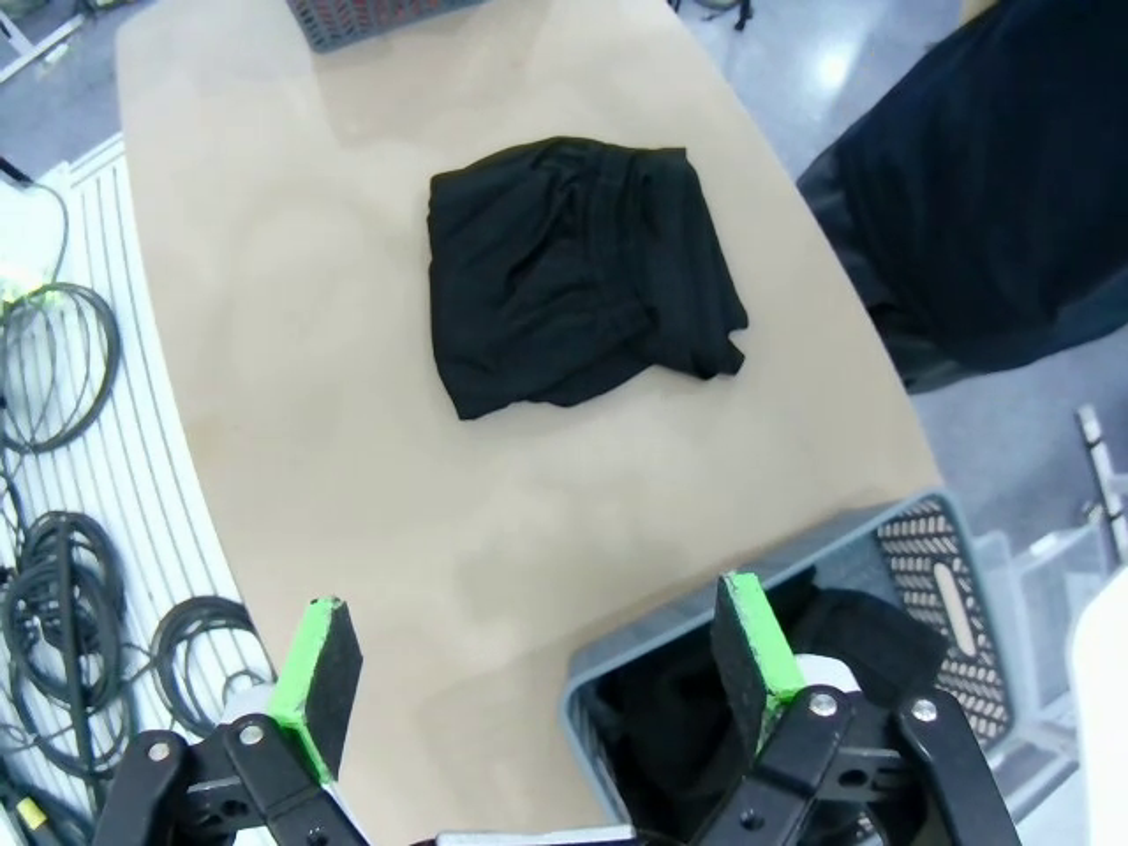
<question>Tell me the width of the black bottoms in the real world.
A. 24.2 cm B. 83.1 cm C. 44.8 cm</question>
<answer>A.</answer>
